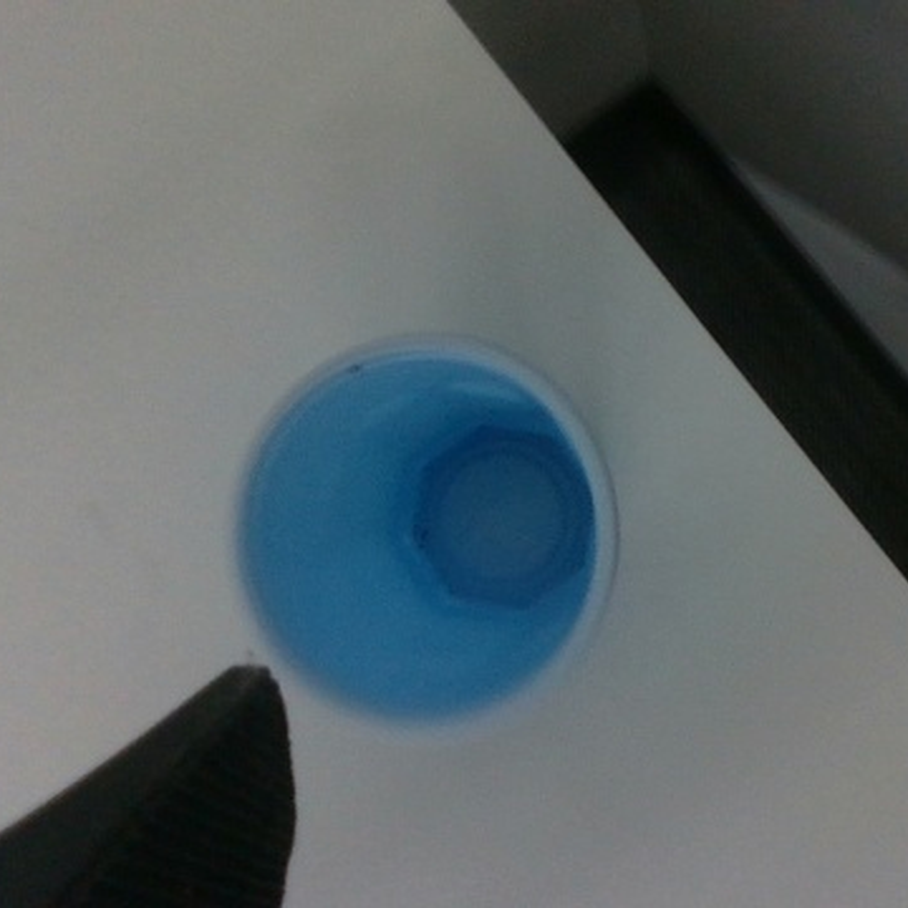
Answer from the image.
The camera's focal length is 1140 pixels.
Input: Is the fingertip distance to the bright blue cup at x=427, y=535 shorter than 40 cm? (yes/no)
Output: Yes
